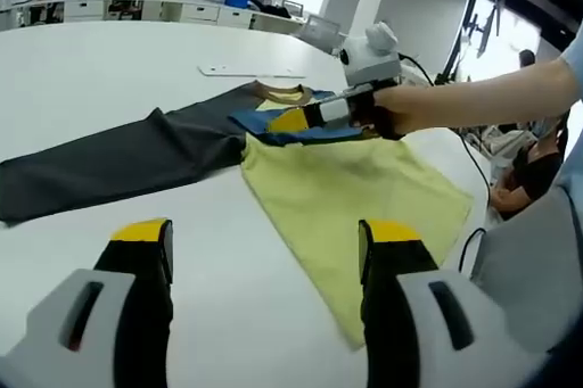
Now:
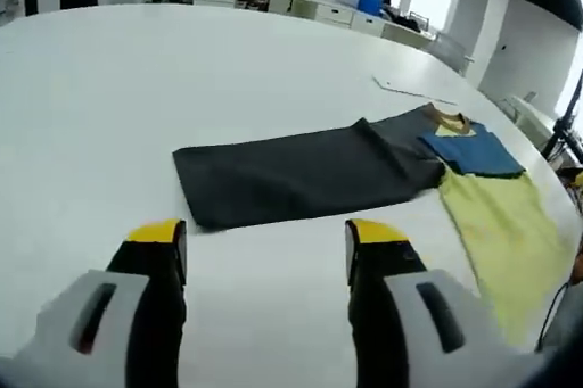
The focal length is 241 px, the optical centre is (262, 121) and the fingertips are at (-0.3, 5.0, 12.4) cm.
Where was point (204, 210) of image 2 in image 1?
[8, 209]
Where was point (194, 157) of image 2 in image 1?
[8, 167]
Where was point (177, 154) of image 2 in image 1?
out of view
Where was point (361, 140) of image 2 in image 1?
[153, 129]
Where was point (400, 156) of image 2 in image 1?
[188, 139]
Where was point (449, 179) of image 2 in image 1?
[252, 153]
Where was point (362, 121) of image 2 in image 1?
[156, 111]
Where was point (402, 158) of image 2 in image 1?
[191, 141]
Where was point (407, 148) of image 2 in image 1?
[205, 129]
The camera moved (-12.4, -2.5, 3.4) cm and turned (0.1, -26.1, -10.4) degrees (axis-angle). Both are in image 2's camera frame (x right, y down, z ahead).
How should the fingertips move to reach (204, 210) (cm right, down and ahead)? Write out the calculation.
In image 1: (8, 209)
Lens distortion: too large to triangulate
Depth ≈ 17.1 cm
Right of the camera ≈ -4.5 cm
Down from the camera ≈ 6.8 cm
From the fingertips = (right, down, depth) - fingertips = (-4.5, 6.8, 17.1) - (-0.3, 5.0, 12.4) = (-4.2, 1.8, 4.7) cm
Is that point where the fingertips would close? no
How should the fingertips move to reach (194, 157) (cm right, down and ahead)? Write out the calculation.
In image 1: (8, 167)
Lens distortion: too large to triangulate
Depth ≈ 21.5 cm
Right of the camera ≈ -6.4 cm
Down from the camera ≈ 3.4 cm
From the fingertips = (right, down, depth) - fingertips = (-6.4, 3.4, 21.5) - (-0.3, 5.0, 12.4) = (-6.1, -1.6, 9.1) cm
Is that point where the fingertips would close? no
